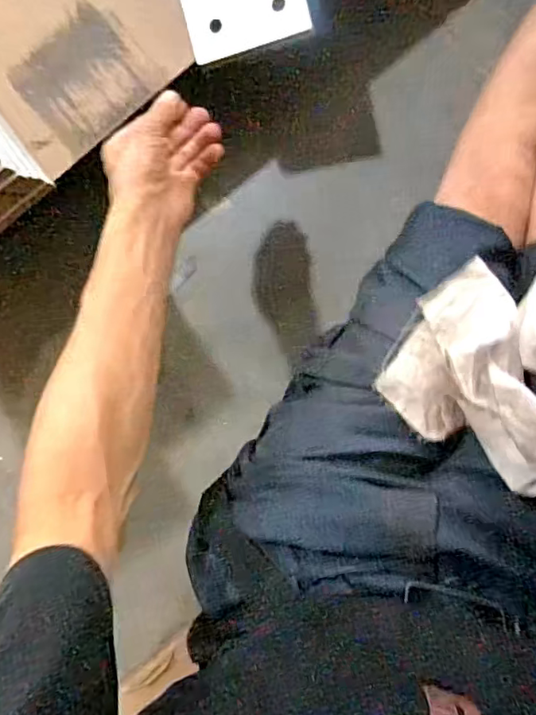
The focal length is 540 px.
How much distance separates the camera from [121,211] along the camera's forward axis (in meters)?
0.435

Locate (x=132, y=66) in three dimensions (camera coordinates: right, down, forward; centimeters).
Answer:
(-13.2, -29.0, 56.5)

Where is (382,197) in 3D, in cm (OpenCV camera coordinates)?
(14.5, -19.7, 65.7)

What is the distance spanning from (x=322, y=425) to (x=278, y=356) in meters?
0.246

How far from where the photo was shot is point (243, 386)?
27.42 inches

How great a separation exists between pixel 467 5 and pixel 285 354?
447 mm

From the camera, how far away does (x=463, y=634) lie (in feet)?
1.240

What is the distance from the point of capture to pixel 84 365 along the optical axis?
393 mm

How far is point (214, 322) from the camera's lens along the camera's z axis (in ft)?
2.304

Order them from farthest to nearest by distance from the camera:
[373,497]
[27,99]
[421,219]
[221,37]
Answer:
[27,99], [221,37], [421,219], [373,497]

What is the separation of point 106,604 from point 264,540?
135 millimetres

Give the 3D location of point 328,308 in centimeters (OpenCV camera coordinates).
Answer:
(8.3, -6.4, 70.8)

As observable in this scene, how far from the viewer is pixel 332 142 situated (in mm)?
651

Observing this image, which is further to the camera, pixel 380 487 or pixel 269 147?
pixel 269 147

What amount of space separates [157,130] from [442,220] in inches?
9.82

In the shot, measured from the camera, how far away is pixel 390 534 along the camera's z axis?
39.1 cm

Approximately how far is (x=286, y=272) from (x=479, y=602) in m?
0.422

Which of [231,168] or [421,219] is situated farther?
[231,168]

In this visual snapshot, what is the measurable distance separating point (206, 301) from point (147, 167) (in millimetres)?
270

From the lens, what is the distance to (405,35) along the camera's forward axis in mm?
602

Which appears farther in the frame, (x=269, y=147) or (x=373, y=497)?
(x=269, y=147)

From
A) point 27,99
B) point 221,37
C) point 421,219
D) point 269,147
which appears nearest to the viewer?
point 421,219

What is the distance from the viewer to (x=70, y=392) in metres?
0.383
